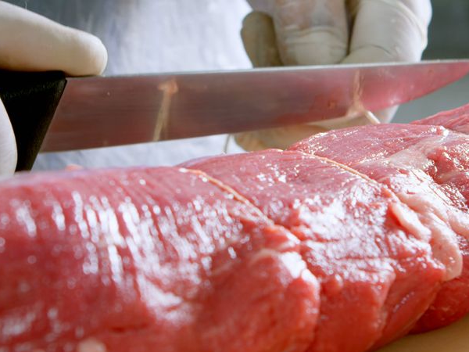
**Question:** Estimate the real-world distance between the black knife handle at <28, 107> and the knife at <201, 99>. In mm, please.
**Answer:** That's roughly 79 mm.

**Question:** Can you tell how far the black knife handle is from the camera? In mm, please.
**Answer:** Depth: 454 mm.

